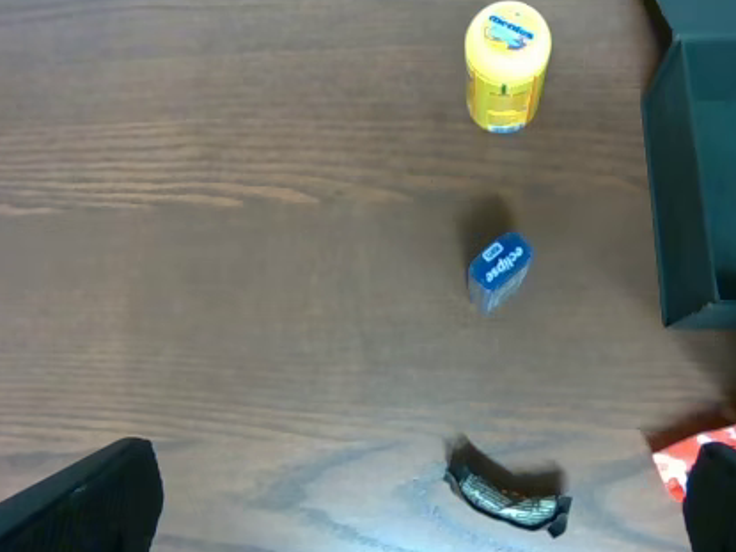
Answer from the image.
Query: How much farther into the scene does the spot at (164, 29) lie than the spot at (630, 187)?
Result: 0.107 meters
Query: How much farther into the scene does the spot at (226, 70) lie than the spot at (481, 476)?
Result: 0.118 meters
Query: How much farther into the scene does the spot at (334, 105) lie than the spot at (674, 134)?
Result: 0.105 meters
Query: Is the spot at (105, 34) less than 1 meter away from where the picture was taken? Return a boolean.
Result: True
